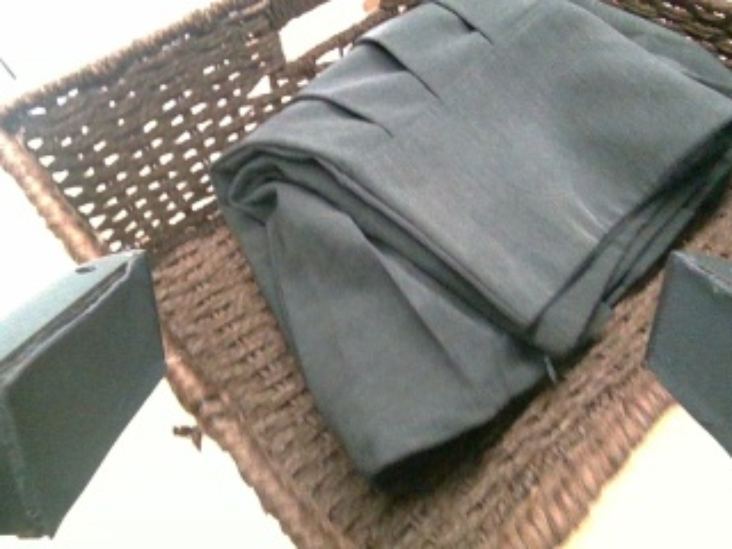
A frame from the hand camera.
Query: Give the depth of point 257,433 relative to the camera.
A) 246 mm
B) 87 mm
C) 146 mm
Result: A)
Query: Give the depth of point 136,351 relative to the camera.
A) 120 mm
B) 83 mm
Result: B)
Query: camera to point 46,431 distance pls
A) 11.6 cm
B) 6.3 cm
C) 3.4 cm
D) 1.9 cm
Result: B)
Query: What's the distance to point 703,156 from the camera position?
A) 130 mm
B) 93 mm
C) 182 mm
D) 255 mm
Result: D)
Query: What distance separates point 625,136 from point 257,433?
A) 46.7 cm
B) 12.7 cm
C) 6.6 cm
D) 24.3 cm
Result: D)
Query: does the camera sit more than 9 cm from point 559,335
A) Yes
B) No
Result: A)
